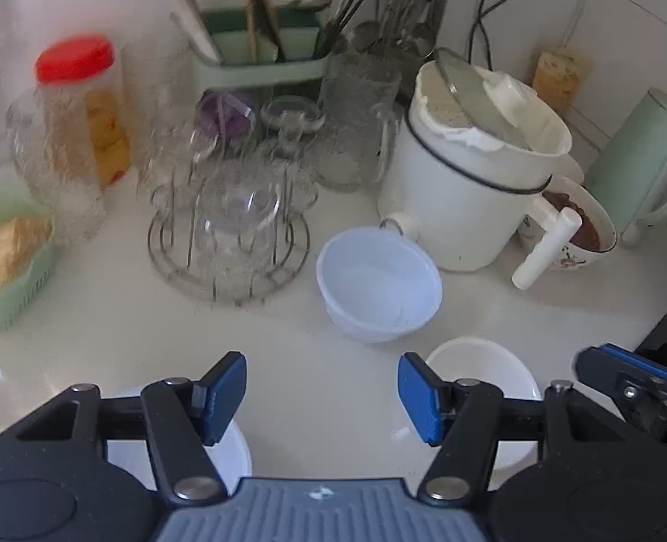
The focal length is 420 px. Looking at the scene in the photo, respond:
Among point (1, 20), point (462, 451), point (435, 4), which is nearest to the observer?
point (462, 451)

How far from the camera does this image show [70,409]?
0.263 feet

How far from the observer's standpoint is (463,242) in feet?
1.403

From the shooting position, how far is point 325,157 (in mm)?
493

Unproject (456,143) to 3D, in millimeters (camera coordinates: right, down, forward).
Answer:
(108, -111, 353)

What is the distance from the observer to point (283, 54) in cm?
44.5

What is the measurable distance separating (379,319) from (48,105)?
1.307 ft

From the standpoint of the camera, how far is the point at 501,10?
0.637 m

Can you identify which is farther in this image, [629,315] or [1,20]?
[629,315]

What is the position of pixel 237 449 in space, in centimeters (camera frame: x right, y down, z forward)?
(-6.5, 12.2, 26.9)

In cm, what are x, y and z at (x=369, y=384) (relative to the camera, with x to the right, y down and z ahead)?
(3.1, 9.9, 36.6)

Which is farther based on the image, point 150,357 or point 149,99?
point 149,99

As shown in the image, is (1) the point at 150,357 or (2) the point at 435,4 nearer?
(1) the point at 150,357

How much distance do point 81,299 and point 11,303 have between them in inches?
2.89

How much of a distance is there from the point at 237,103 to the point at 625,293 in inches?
22.38

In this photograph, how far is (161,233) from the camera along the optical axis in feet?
1.368

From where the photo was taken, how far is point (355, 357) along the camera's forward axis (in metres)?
0.381

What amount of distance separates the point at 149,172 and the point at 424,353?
1.009ft

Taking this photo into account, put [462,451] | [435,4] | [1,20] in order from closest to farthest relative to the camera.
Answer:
[462,451] < [1,20] < [435,4]

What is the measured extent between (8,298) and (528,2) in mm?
922

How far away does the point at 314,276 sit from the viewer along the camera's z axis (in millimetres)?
428

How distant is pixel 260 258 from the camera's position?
0.345m

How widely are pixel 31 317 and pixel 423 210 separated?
1.304 ft
